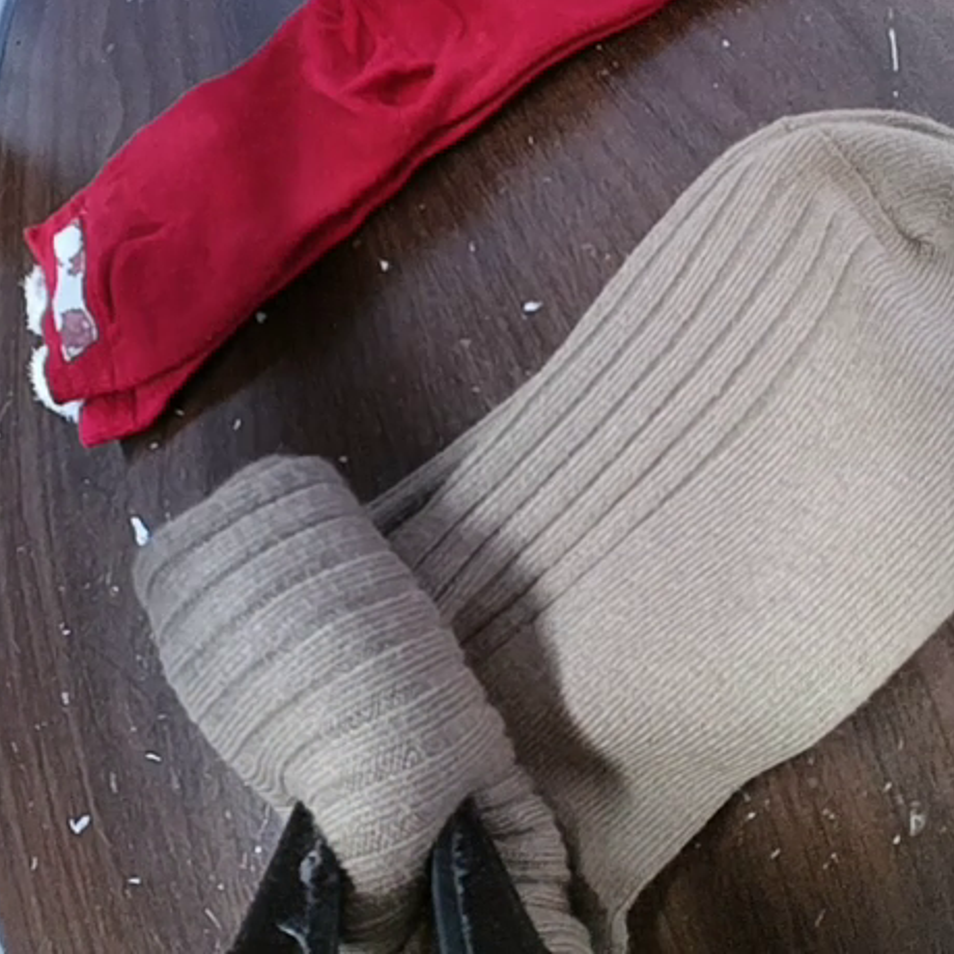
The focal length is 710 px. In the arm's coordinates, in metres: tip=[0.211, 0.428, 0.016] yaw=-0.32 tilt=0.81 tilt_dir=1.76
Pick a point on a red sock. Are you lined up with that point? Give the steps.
Red sock: at (274, 156)
Spot straight below the gripper: (435, 807)
Error right in the image: about -0.029 m
Error up in the image: about 0.131 m
Image right, in the arm's axes = (cos(yaw), sin(yaw)) = (cos(-0.32), sin(-0.32)) = (0.949, -0.315)
Image up, in the arm's axes = (-sin(yaw), cos(yaw)) = (0.315, 0.949)
Move = error right * image right + error up * image up = -0.029 * (0.949, -0.315) + 0.131 * (0.315, 0.949) = (0.014, 0.133) m
New position = tip + move = (0.211, 0.428) + (0.014, 0.133) = (0.225, 0.561) m
Length of the move = sqrt(0.014^2 + 0.133^2) = 0.134 m
Lined up (within 0.02 m)? 0.134 >= 0.02, so no
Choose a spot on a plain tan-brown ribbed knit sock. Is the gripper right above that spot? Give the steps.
Plain tan-brown ribbed knit sock: at (764, 471)
Spot straight below the gripper: (435, 807)
Error right in the image: about 0.055 m
Error up in the image: about 0.047 m
Image right, in the arm's axes = (cos(yaw), sin(yaw)) = (cos(-0.32), sin(-0.32)) = (0.949, -0.315)
Image up, in the arm's axes = (-sin(yaw), cos(yaw)) = (0.315, 0.949)
Move = error right * image right + error up * image up = 0.055 * (0.949, -0.315) + 0.047 * (0.315, 0.949) = (0.067, 0.027) m
New position = tip + move = (0.211, 0.428) + (0.067, 0.027) = (0.278, 0.455) m
Length of the move = sqrt(0.067^2 + 0.027^2) = 0.072 m
Lined up (within 0.02 m)? 0.072 >= 0.02, so no
